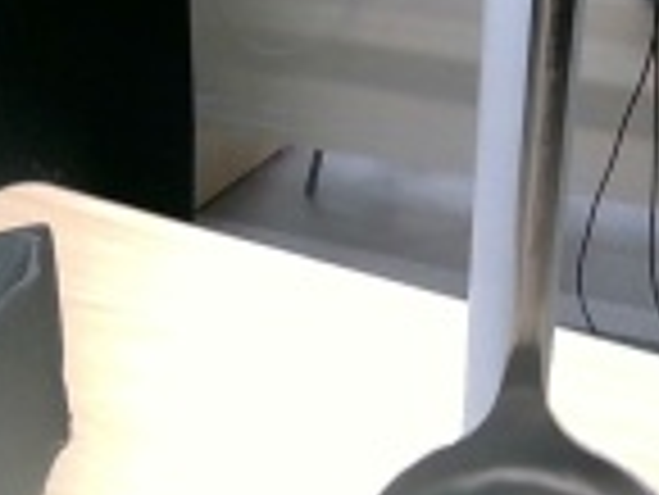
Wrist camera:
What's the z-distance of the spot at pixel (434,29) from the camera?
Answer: 1.61 m.
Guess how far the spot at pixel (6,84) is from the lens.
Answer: 1.57 m.
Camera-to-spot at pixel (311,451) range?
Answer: 0.46 m.
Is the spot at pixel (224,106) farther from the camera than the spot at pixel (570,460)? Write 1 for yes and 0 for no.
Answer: 1
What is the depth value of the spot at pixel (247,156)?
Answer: 2.15 m.
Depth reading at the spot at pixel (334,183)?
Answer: 2.17 m.
